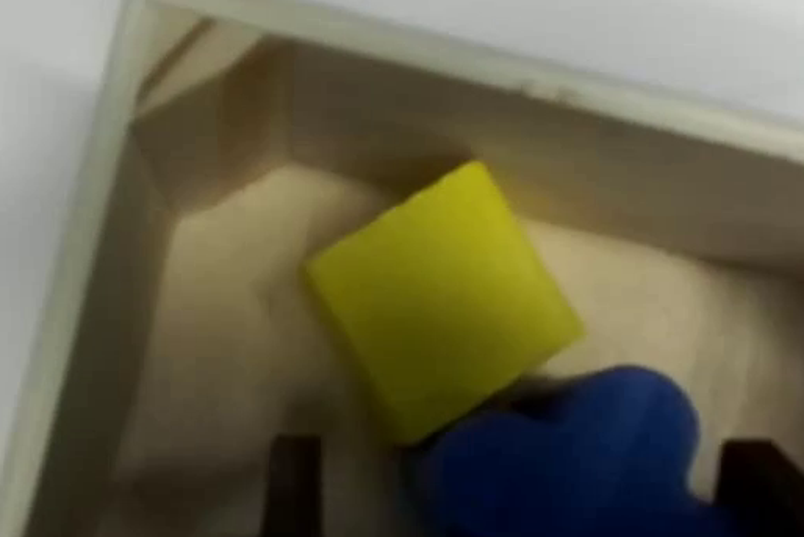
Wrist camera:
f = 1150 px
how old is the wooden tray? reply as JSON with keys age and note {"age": null, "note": "can't tell the tray's age from a photo"}
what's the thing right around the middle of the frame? a yellow square block
Work out how far the yellow block at (443,298) is from the camera's viewpoint. 6.3 in
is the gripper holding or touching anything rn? A rounded blue piece sits between the fingers, but it's not clear whether they're gripping or touching it.
Jaw opening for the yellow block at (443,298)? 1.2 in
